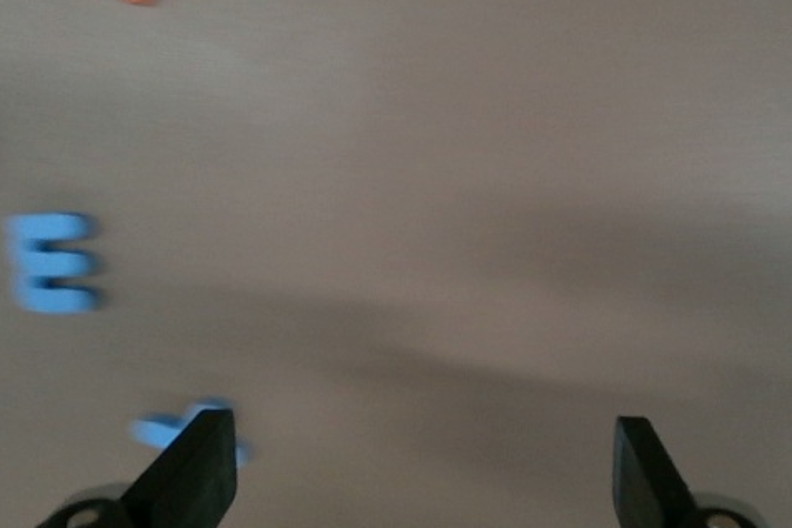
How much should the end effector move right or left, up or down, and forward or back to get to the blue letter seen at [40, 265]?
[a] right 6 inches / down 1 inch / forward 3 inches [b] left 6 inches / up 1 inch / forward 3 inches [c] right 6 inches / up 1 inch / forward 3 inches [d] left 6 inches / down 1 inch / forward 3 inches
-> b
